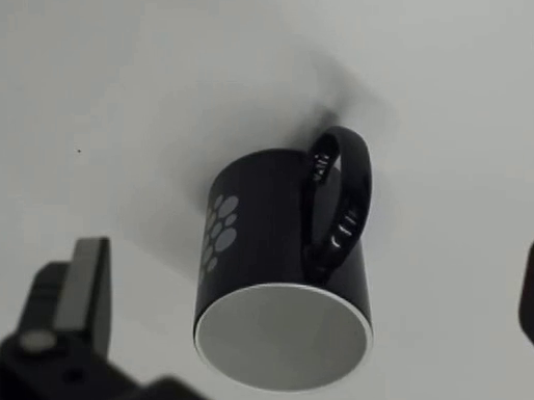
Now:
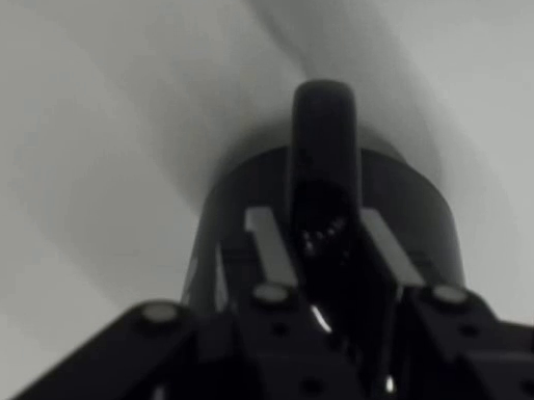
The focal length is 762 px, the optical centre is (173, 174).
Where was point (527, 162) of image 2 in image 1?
[456, 7]
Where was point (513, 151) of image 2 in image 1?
[445, 0]
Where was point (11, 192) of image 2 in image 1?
[105, 102]
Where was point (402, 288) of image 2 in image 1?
on the gripper
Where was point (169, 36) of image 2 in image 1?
out of view
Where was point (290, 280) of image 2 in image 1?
on the gripper
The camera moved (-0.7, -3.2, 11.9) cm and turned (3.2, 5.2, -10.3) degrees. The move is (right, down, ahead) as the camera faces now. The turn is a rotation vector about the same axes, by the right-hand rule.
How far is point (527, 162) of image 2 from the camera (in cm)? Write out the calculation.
Match in image 1: (456, 7)
Lens distortion: small
Corrected for the turn = (456, 7) rotated by (-3.2, -5.2, 10.3) degrees = (398, 100)
Parallax in x = 398 − 527 = -129 px
Pixels from centre = 398 − 173 = 225 px
Depth = (focal length × move right − pixels from centre × move ahead) ÷ parallax = (762 × (-0.7) − 225 × 11.9) ÷ (-129) = (-533.4 − 2677.5) ÷ (-129) = -3210.9 ÷ (-129) = 24.9 cm
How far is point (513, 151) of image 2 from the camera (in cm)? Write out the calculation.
Match in image 1: (445, 0)
Lens distortion: small
Corrected for the turn = (445, 0) rotated by (-3.2, -5.2, 10.3) degrees = (389, 92)
Parallax in x = 389 − 513 = -124 px
Pixels from centre = 389 − 173 = 216 px
Depth = (focal length × move right − pixels from centre × move ahead) ÷ parallax = (762 × (-0.7) − 216 × 11.9) ÷ (-124) = (-533.4 − 2570.4) ÷ (-124) = -3103.8 ÷ (-124) = 25.0 cm
